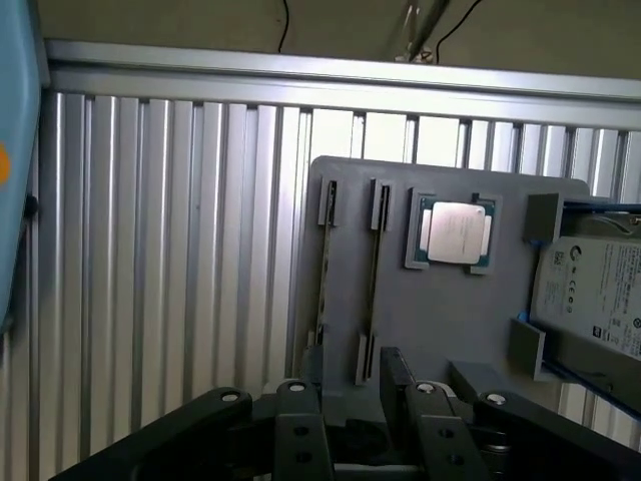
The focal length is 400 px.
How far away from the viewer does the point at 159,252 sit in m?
0.298

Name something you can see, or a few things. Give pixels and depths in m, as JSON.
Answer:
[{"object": "grey parts tray", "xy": [441, 321], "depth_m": 0.296}, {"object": "ribbed aluminium table", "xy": [161, 251], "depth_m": 0.298}, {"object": "hard drive", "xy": [591, 295], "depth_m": 0.231}, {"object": "ram", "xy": [323, 281], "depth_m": 0.290}, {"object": "CPU", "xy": [456, 232], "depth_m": 0.277}]

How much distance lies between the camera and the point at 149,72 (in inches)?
11.40

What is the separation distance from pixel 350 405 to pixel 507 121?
245 millimetres

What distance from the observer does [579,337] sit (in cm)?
23.7

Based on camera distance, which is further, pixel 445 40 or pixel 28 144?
pixel 445 40

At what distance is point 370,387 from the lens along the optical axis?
0.299 m

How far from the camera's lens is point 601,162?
29.6 cm

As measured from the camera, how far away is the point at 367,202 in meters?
0.289

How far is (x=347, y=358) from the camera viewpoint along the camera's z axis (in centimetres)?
29.7

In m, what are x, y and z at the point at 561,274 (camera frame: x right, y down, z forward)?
(0.160, 0.019, 0.258)

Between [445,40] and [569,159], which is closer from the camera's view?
[569,159]

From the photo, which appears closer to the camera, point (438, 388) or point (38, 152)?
point (438, 388)

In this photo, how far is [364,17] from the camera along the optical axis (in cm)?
110.2

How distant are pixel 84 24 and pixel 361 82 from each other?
46.71 inches

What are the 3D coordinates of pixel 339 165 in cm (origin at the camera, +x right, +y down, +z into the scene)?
(1.4, -5.8, 28.7)

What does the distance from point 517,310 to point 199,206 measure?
253 millimetres

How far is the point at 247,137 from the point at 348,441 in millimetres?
222
